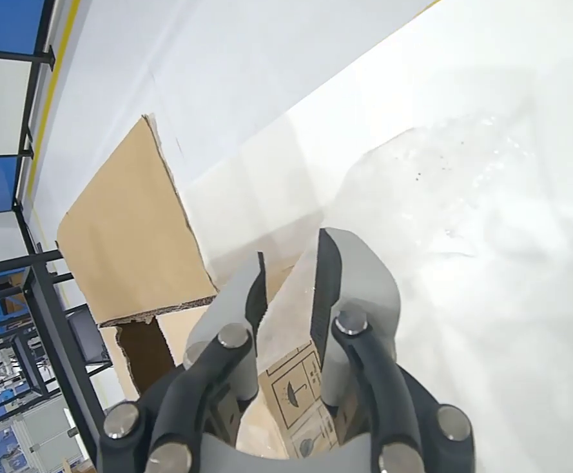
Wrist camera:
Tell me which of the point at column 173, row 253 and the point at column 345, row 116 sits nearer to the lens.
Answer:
point at column 173, row 253
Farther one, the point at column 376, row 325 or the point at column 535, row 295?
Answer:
point at column 535, row 295
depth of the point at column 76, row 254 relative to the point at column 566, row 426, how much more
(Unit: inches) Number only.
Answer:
4.5
